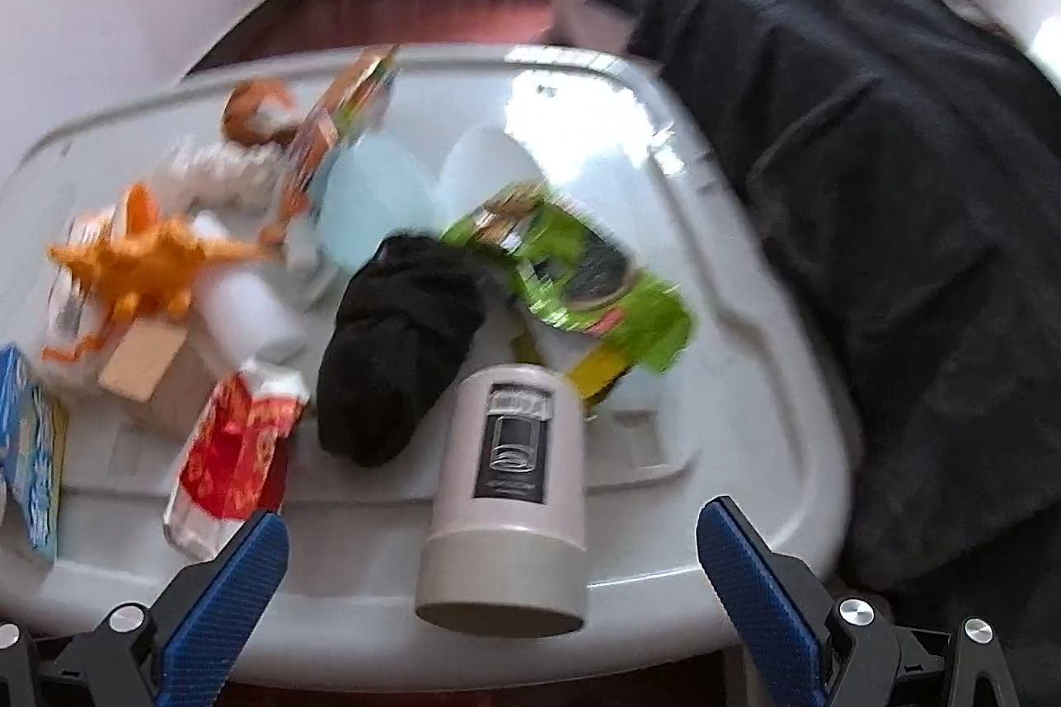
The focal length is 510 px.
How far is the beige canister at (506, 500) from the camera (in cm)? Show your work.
True size ≈ 4.3 cm
Opposite edges: (435, 494), (585, 507)
Apparent size = √((585 − 435)² + (507 − 494)²) = 151 px
Distance from the camera = focal length × true size / apparent size = 510 × 4.3 / 151 = 14.5 cm
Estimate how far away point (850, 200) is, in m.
0.22
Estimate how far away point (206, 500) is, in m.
0.16
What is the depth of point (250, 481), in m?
0.15
